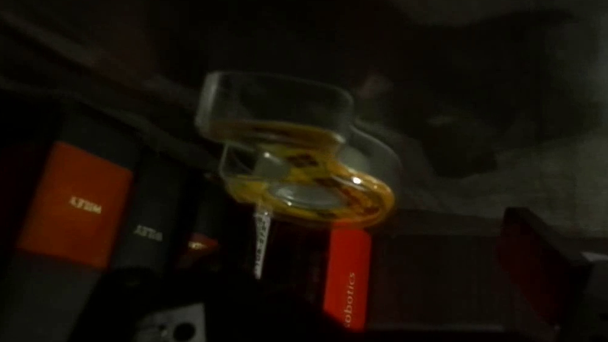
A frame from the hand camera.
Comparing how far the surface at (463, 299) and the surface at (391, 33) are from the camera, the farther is the surface at (463, 299).
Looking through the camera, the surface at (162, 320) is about 11.0 cm away.
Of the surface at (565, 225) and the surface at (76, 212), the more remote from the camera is the surface at (565, 225).
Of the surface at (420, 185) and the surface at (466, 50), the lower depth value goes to the surface at (466, 50).
